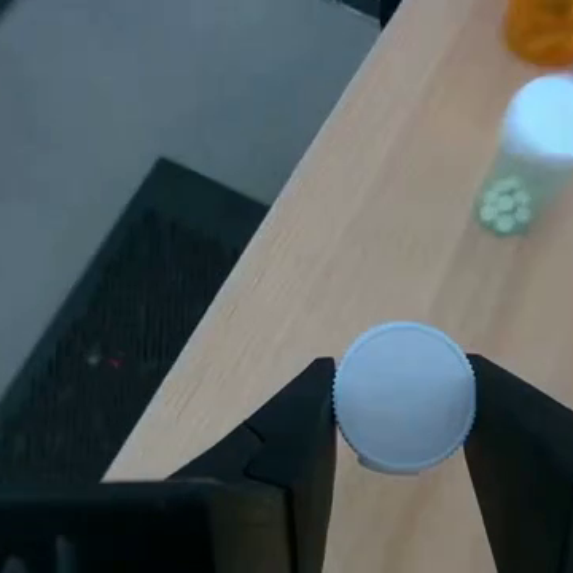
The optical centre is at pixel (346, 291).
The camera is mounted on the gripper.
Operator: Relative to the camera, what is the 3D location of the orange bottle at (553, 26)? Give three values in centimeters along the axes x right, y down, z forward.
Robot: (8.2, -10.6, 20.5)
